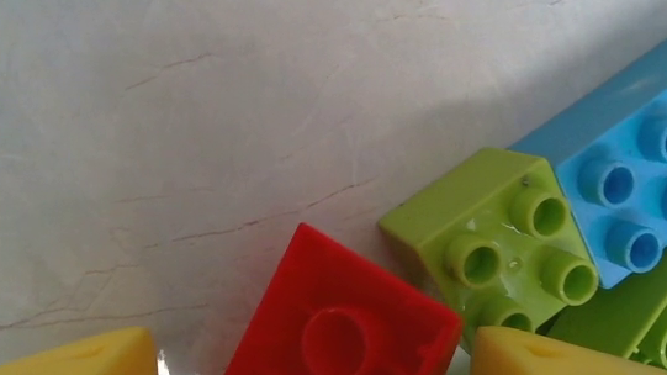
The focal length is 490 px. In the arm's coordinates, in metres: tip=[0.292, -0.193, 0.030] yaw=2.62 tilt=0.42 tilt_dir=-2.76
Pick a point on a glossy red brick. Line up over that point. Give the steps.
Glossy red brick: pixel (329, 365)
Spot straight below the gripper: (313, 352)
Offset right in the picture ≈ 0.000 m
Offset up in the picture ≈ 0.004 m
Picture right, in the arm's axes = (cos(yaw), sin(yaw)) = (cos(2.62), sin(2.62)) = (-0.867, 0.498)
Picture up, in the arm's axes = (-sin(yaw), cos(yaw)) = (-0.498, -0.867)
Move = offset right · picture right + offset up · picture up = 0.000 · (-0.867, 0.498) + 0.004 · (-0.498, -0.867) = (-0.002, -0.003) m
New position = tip + move = (0.292, -0.193) + (-0.002, -0.003) = (0.290, -0.196) m
Length of the move = √((-0.002)² + (-0.003)²) = 0.004 m
Lined up to begin with (within 0.02 m)? 0.004 < 0.02, so yes
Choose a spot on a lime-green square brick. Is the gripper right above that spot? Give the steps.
Lime-green square brick: pixel (490, 248)
Spot straight below the gripper: (313, 352)
Offset right in the picture ≈ 0.031 m
Offset up in the picture ≈ 0.020 m
Picture right, in the arm's axes = (cos(yaw), sin(yaw)) = (cos(2.62), sin(2.62)) = (-0.867, 0.498)
Picture up, in the arm's axes = (-sin(yaw), cos(yaw)) = (-0.498, -0.867)
Move = offset right · picture right + offset up · picture up = 0.031 · (-0.867, 0.498) + 0.020 · (-0.498, -0.867) = (-0.037, -0.002) m
New position = tip + move = (0.292, -0.193) + (-0.037, -0.002) = (0.255, -0.195) m
Length of the move = √((-0.037)² + (-0.002)²) = 0.037 m
Lined up (within 0.02 m)? 0.037 ≥ 0.02, so no
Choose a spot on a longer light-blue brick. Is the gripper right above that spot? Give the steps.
Longer light-blue brick: pixel (638, 174)
Spot straight below the gripper: (313, 352)
Offset right in the picture ≈ 0.067 m
Offset up in the picture ≈ 0.033 m
Picture right, in the arm's axes = (cos(yaw), sin(yaw)) = (cos(2.62), sin(2.62)) = (-0.867, 0.498)
Picture up, in the arm's axes = (-sin(yaw), cos(yaw)) = (-0.498, -0.867)
Move = offset right · picture right + offset up · picture up = 0.067 · (-0.867, 0.498) + 0.033 · (-0.498, -0.867) = (-0.075, 0.005) m
New position = tip + move = (0.292, -0.193) + (-0.075, 0.005) = (0.217, -0.188) m
Length of the move = √((-0.075)² + 0.005²) = 0.075 m
Lined up (within 0.02 m)? 0.075 ≥ 0.02, so no
